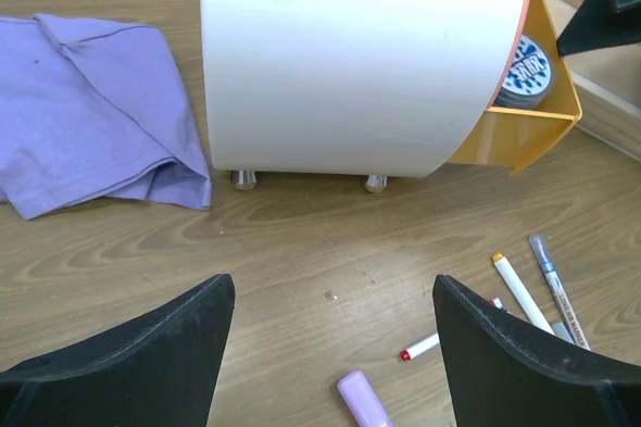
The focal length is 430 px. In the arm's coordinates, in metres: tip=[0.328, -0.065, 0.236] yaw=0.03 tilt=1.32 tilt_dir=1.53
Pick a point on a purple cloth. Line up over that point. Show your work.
Purple cloth: pixel (88, 108)
Where the gripper would land: (274, 365)
Gap right in the picture ≈ -0.168 m
Gap up in the picture ≈ 0.190 m
Picture right, in the arm's axes = (cos(yaw), sin(yaw)) = (cos(0.03), sin(0.03)) = (1.000, 0.030)
Picture up, in the arm's axes = (-sin(yaw), cos(yaw)) = (-0.030, 1.000)
Move = gap right × picture right + gap up × picture up = -0.168 × (1.000, 0.030) + 0.190 × (-0.030, 1.000) = (-0.174, 0.185) m
Goal = tip + move = (0.328, -0.065) + (-0.174, 0.185) = (0.154, 0.120) m
Length of the move = √((-0.174)² + 0.185²) = 0.254 m
Lined up already (within 0.02 m)? 0.254 ≥ 0.02, so no
